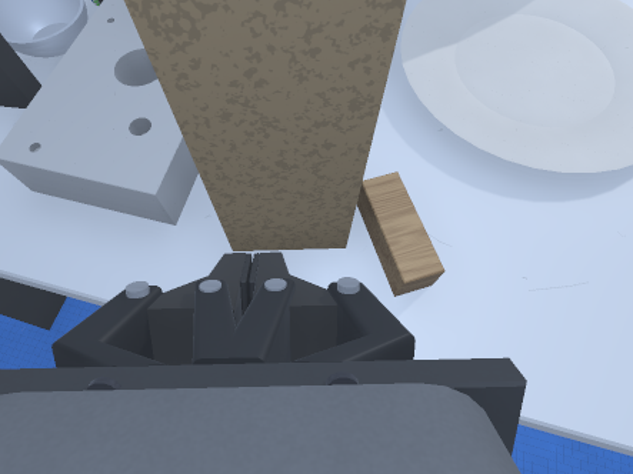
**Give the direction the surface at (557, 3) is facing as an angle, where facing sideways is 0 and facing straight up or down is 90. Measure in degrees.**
76

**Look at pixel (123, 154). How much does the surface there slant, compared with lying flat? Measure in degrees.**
0

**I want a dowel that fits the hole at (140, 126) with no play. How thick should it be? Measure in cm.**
1.6

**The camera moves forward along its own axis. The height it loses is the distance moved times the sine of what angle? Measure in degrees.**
67

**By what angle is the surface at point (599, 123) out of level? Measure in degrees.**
18

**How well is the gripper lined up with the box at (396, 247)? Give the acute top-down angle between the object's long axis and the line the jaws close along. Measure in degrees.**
75

